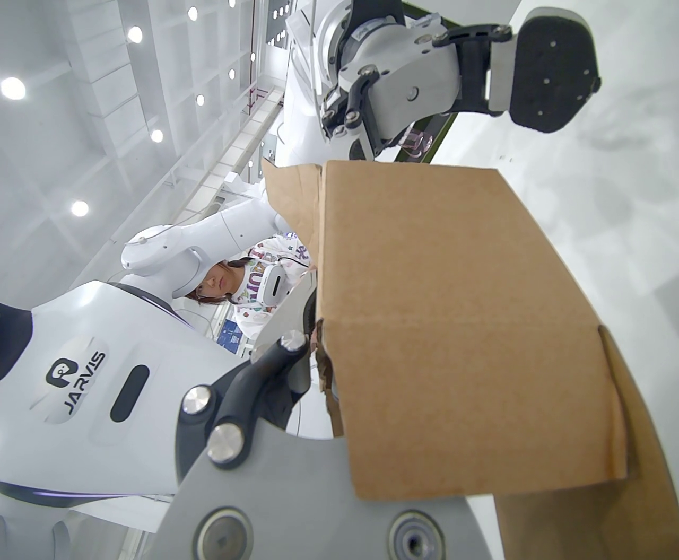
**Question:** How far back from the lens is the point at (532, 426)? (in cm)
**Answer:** 5.2

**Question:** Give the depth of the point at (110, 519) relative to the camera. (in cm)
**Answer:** 245.3

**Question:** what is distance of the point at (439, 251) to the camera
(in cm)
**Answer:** 7.7

